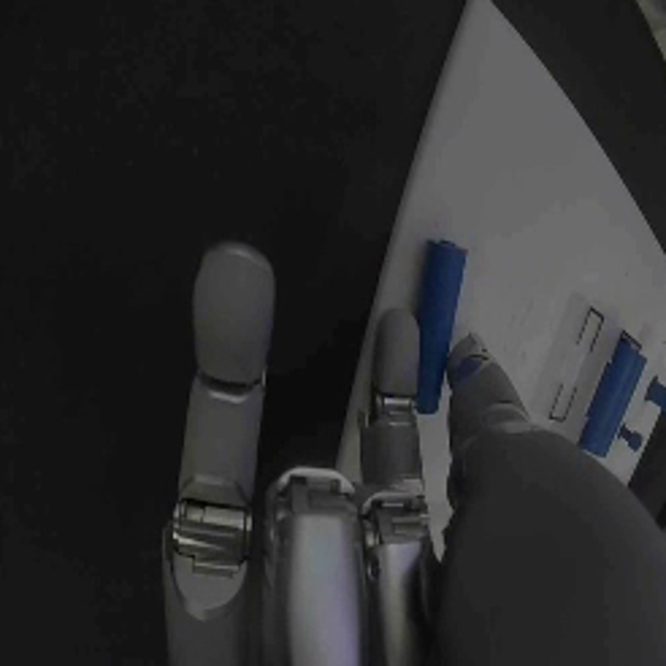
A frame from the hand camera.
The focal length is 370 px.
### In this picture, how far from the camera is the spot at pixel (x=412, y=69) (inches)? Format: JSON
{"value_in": 4.5}

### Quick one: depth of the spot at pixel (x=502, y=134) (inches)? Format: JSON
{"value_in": 5.1}

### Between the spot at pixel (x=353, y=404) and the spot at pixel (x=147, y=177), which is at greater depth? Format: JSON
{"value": "spot at pixel (x=353, y=404)"}

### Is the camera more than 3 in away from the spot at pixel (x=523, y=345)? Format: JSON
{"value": true}

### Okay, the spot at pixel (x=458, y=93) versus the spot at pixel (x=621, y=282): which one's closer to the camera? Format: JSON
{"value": "spot at pixel (x=458, y=93)"}

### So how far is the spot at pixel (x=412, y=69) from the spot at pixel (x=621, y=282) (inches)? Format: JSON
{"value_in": 6.9}

